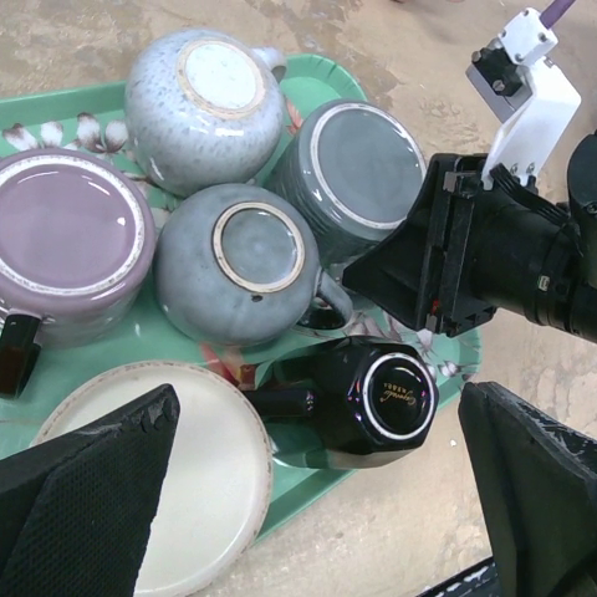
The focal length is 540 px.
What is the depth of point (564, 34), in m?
0.69
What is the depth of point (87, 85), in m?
0.36
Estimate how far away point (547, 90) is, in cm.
26.0
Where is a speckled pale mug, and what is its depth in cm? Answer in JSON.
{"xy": [202, 96], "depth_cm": 30.0}
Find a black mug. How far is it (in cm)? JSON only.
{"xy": [345, 398], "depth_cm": 28.0}
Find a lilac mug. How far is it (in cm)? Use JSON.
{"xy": [55, 218], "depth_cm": 24.6}
